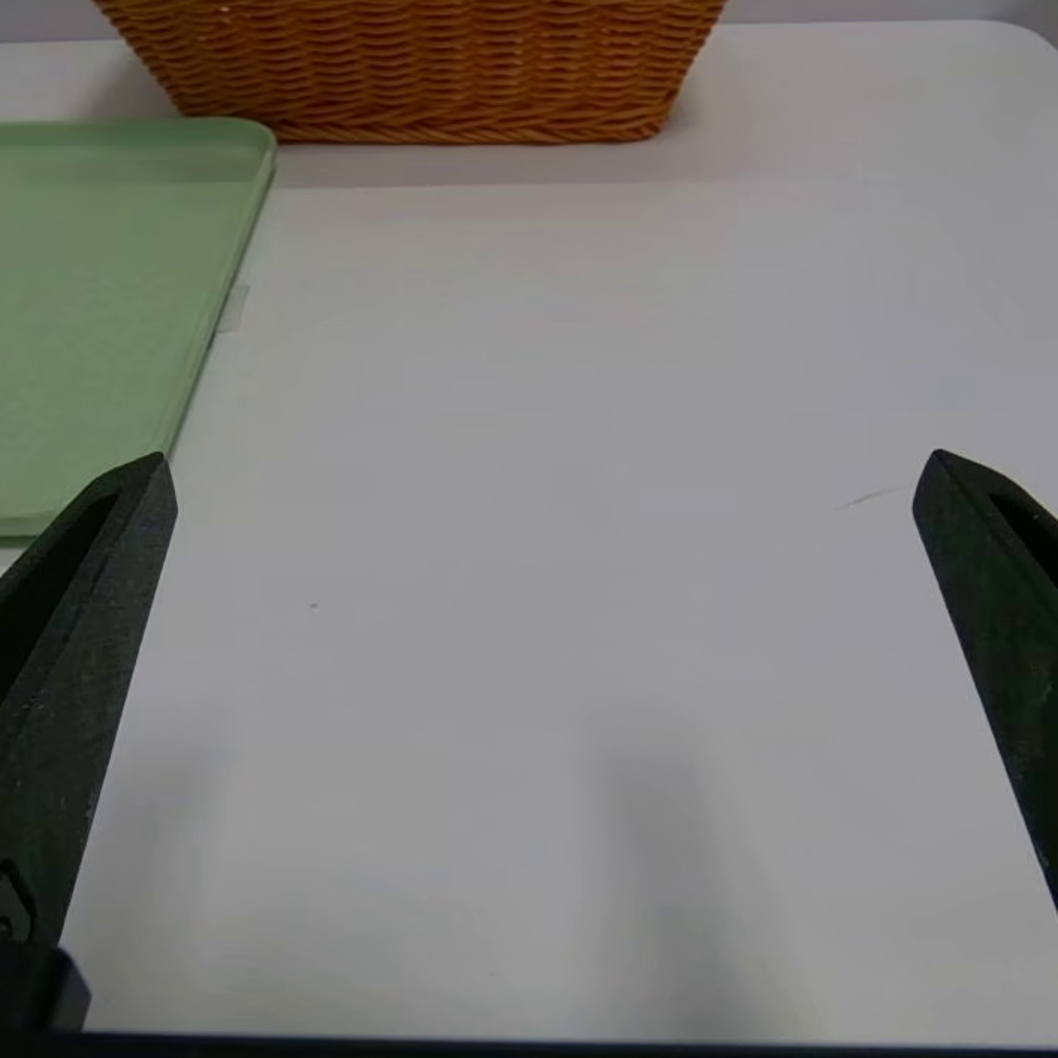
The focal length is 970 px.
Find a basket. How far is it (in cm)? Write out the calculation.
Pixel: (347, 60)
Edge pixels: (144, 62), (690, 62)
Span in the image = 690 - 144 = 546 px
Actual span: about 23.4 cm
Depth = focal length * actual span / span in the image = 970 * 23.4 / 546 = 41.6 cm
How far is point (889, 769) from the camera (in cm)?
20.3
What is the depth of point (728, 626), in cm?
23.3
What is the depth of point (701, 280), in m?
0.348
